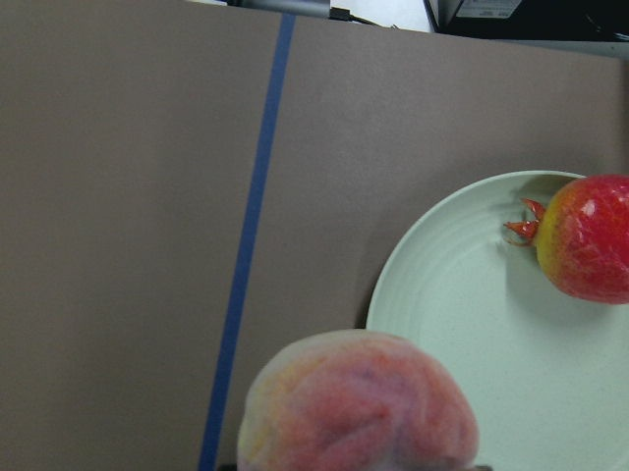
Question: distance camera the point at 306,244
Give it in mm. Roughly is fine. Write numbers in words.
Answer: Three hundred eleven millimetres.

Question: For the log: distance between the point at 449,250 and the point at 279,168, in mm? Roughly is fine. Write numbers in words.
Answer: One hundred thirty millimetres.

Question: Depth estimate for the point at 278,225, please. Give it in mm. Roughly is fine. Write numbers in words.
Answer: Three hundred twelve millimetres.

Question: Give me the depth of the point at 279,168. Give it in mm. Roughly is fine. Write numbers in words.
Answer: Three hundred nineteen millimetres.

